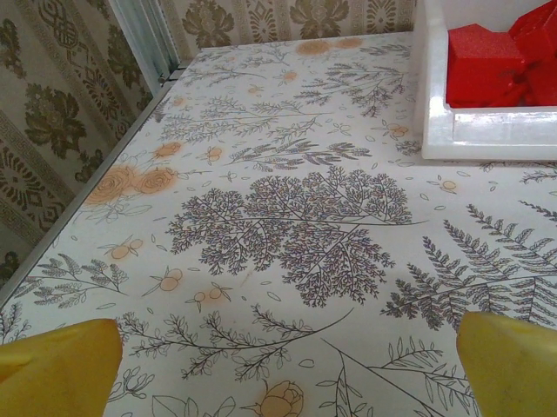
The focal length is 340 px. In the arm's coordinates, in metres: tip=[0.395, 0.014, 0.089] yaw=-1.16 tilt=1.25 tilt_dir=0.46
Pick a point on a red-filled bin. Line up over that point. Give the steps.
Red-filled bin: pixel (452, 139)
Going straight down, the gripper lands at: (311, 408)
Gap right in the image ~ 0.092 m
Gap up in the image ~ 0.121 m
Image right, in the arm's axes = (cos(yaw), sin(yaw)) = (cos(-1.16), sin(-1.16)) = (0.399, -0.917)
Image up, in the arm's axes = (-sin(yaw), cos(yaw)) = (0.917, 0.399)
Move = gap right * image right + gap up * image up = 0.092 * (0.399, -0.917) + 0.121 * (0.917, 0.399) = (0.148, -0.036) m
New position = tip + move = (0.395, 0.014) + (0.148, -0.036) = (0.543, -0.022) m
Distance to move = sqrt(0.148**2 + (-0.036)**2) = 0.152 m
Lined up to begin with (within 0.02 m)? 0.152 >= 0.02, so no
